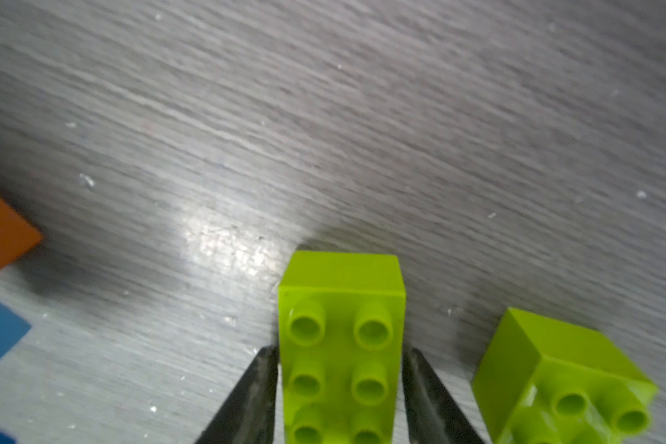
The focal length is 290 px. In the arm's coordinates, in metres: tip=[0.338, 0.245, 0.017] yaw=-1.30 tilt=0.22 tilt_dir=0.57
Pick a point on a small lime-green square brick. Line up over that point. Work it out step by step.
Small lime-green square brick: at (563, 384)
Spot straight below the gripper: (368, 364)
Gap right in the picture ≈ 0.049 m
Gap up in the picture ≈ 0.012 m (measured in the arm's xy plane; from this camera angle, the point appears below the landing spot)
Picture right, in the arm's axes = (cos(yaw), sin(yaw)) = (cos(-1.30), sin(-1.30)) = (0.267, -0.964)
Picture up, in the arm's axes = (-sin(yaw), cos(yaw)) = (0.964, 0.267)
Move = gap right × picture right + gap up × picture up = 0.049 × (0.267, -0.964) + 0.012 × (0.964, 0.267) = (0.025, -0.044) m
New position = tip + move = (0.338, 0.245) + (0.025, -0.044) = (0.363, 0.201) m
Distance to move = √(0.025² + (-0.044)²) = 0.051 m
Already lined up (within 0.02 m)? 0.051 ≥ 0.02, so no
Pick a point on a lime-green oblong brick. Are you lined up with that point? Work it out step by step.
Lime-green oblong brick: at (339, 295)
Spot straight below the gripper: (368, 364)
Gap right in the picture ≈ -0.007 m
Gap up in the picture ≈ 0.033 m
Picture right, in the arm's axes = (cos(yaw), sin(yaw)) = (cos(-1.30), sin(-1.30)) = (0.267, -0.964)
Picture up, in the arm's axes = (-sin(yaw), cos(yaw)) = (0.964, 0.267)
Move = gap right × picture right + gap up × picture up = -0.007 × (0.267, -0.964) + 0.033 × (0.964, 0.267) = (0.030, 0.016) m
New position = tip + move = (0.338, 0.245) + (0.030, 0.016) = (0.368, 0.261) m
Distance to move = √(0.030² + 0.016²) = 0.034 m
Lined up (within 0.02 m)? 0.034 ≥ 0.02, so no
